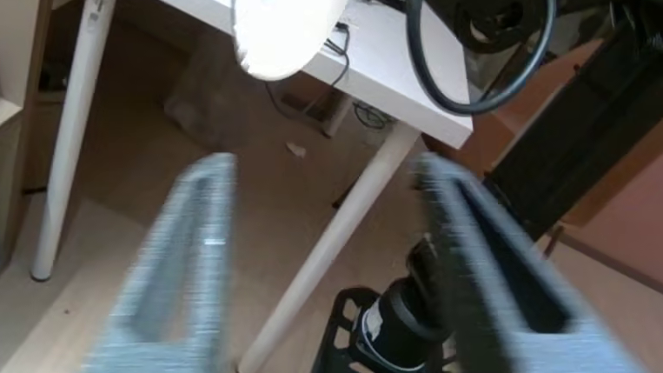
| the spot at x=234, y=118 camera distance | 173 cm |
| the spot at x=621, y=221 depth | 227 cm |
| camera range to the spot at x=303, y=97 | 209 cm |
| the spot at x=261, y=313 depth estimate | 137 cm |
